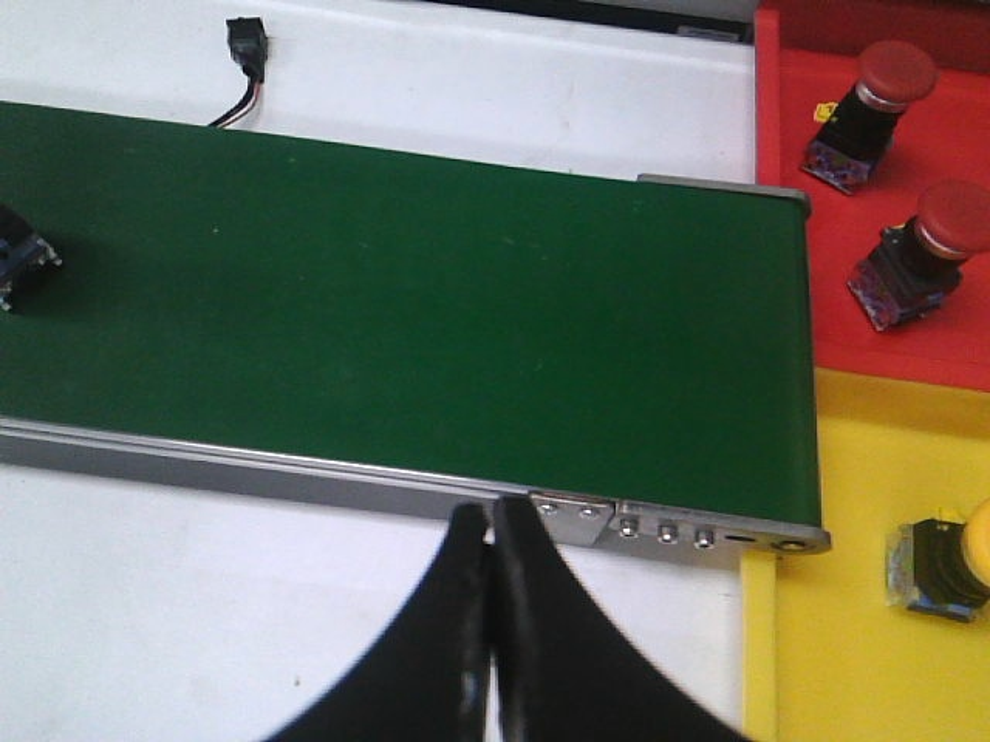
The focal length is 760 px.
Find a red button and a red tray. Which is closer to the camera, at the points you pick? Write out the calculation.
Red button: pixel (899, 73), depth: about 36.6 cm
Red tray: pixel (809, 42), depth: about 46.9 cm
Comparison: 36.6 < 46.9
Closer to the camera: red button
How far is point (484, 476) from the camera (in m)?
0.286
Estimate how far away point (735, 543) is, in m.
0.296
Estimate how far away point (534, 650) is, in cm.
7.4
